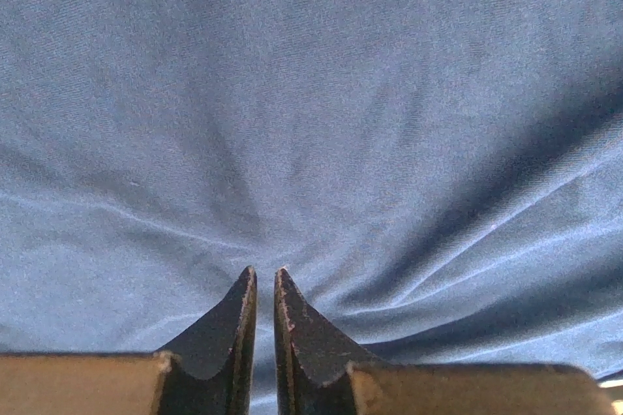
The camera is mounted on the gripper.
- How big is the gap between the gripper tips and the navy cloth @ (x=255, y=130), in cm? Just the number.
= 5
